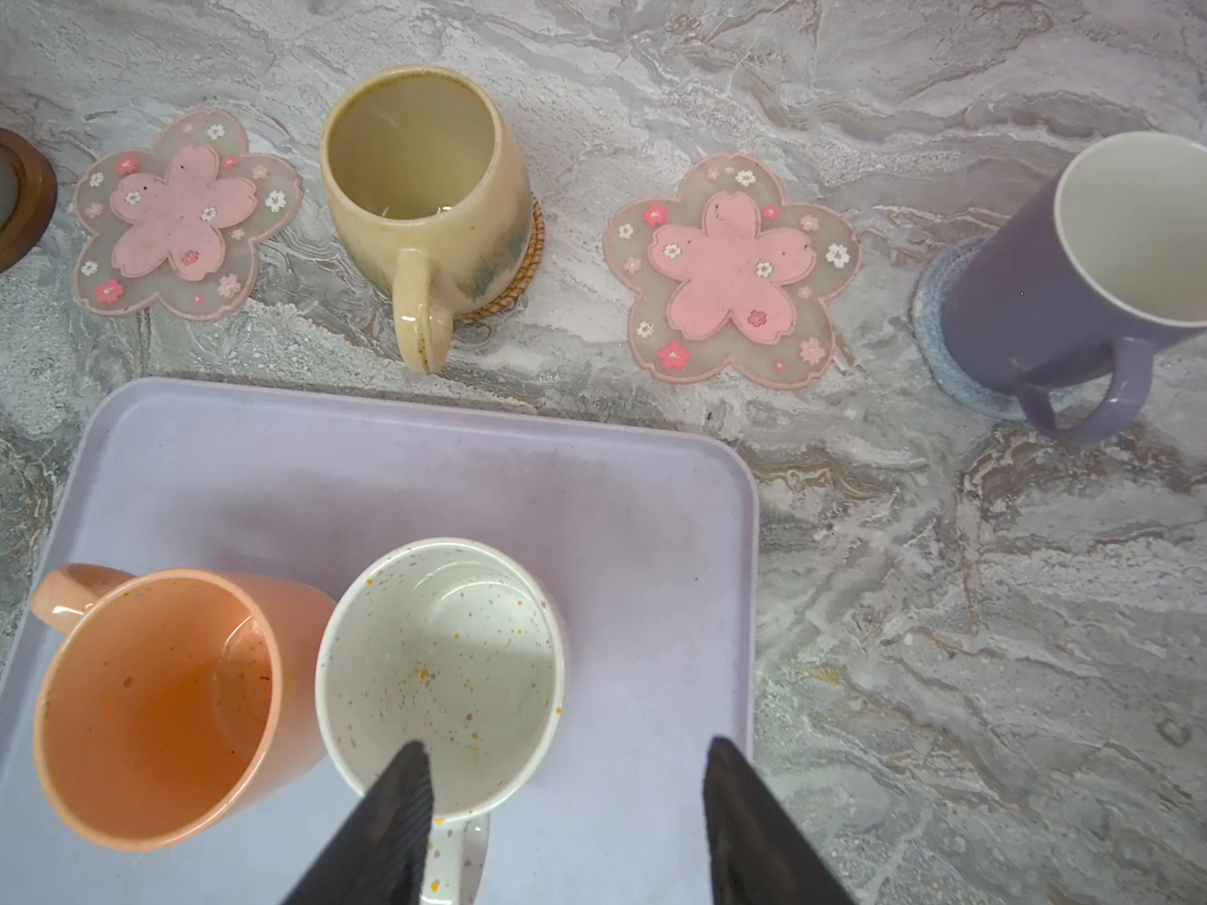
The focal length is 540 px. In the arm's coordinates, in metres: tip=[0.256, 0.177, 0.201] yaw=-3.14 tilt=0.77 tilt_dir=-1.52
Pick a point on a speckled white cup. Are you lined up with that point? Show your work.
Speckled white cup: pixel (440, 664)
Where the gripper would land, going straight down: (579, 694)
Error right in the picture ≈ -0.072 m
Error up in the picture ≈ 0.013 m
Picture right, in the arm's axes = (cos(yaw), sin(yaw)) = (cos(-3.14), sin(-3.14)) = (-1.000, -0.002)
Picture up, in the arm's axes = (-sin(yaw), cos(yaw)) = (0.002, -1.000)
Move = error right · picture right + error up · picture up = -0.072 · (-1.000, -0.002) + 0.013 · (0.002, -1.000) = (0.072, -0.013) m
Target = tip + move = (0.256, 0.177) + (0.072, -0.013) = (0.328, 0.164) m
Length of the move = √(0.072² + (-0.013)²) = 0.073 m
Lined up (within 0.02 m)? 0.073 ≥ 0.02, so no
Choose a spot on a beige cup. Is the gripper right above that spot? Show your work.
Beige cup: pixel (428, 193)
Where the gripper would land, going straight down: (579, 694)
Error right in the picture ≈ -0.084 m
Error up in the picture ≈ 0.248 m
Picture right, in the arm's axes = (cos(yaw), sin(yaw)) = (cos(-3.14), sin(-3.14)) = (-1.000, -0.002)
Picture up, in the arm's axes = (-sin(yaw), cos(yaw)) = (0.002, -1.000)
Move = error right · picture right + error up · picture up = -0.084 · (-1.000, -0.002) + 0.248 · (0.002, -1.000) = (0.084, -0.248) m
Target = tip + move = (0.256, 0.177) + (0.084, -0.248) = (0.340, -0.071) m
Length of the move = √(0.084² + (-0.248)²) = 0.262 m
Lined up (within 0.02 m)? 0.262 ≥ 0.02, so no
